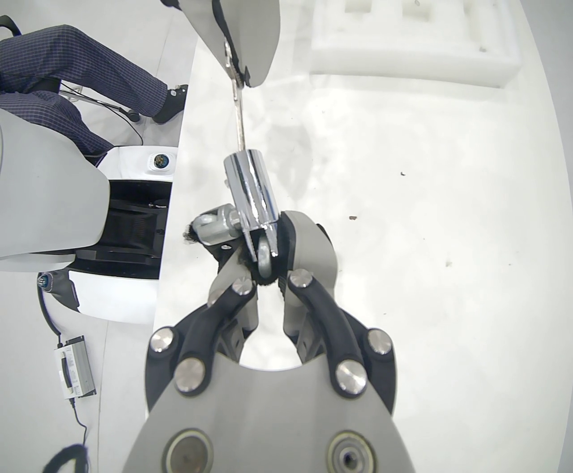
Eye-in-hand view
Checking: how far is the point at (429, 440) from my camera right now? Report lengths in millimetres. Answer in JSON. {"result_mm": 240}
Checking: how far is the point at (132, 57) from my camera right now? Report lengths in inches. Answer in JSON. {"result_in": 49.9}
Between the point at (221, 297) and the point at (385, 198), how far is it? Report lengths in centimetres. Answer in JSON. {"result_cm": 28.4}
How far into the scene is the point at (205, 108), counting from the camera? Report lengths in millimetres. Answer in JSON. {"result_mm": 370}
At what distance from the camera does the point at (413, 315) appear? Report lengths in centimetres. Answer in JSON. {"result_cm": 26.7}
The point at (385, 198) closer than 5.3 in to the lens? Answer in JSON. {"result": false}
